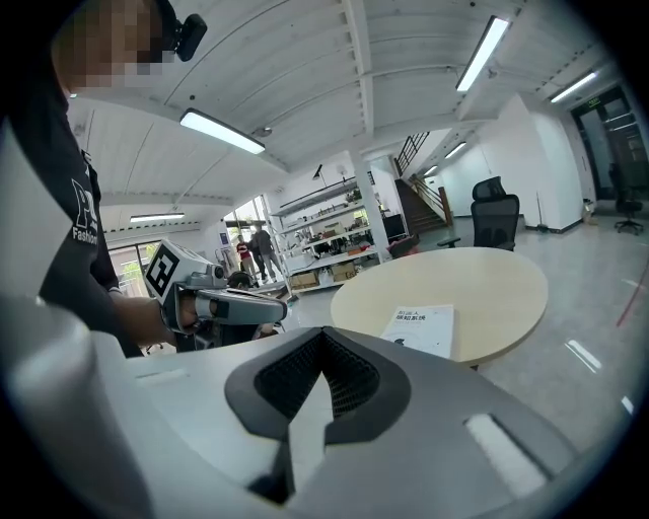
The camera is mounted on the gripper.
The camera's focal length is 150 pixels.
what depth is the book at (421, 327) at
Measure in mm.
Around 362 millimeters
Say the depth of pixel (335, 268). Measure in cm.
Around 284.7 centimeters
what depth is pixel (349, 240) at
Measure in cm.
Around 510.8 centimeters
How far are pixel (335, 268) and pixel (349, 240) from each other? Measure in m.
Around 2.461 meters
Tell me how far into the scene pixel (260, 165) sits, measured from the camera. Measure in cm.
Around 277.6 centimeters
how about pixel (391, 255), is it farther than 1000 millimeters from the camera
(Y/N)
Y
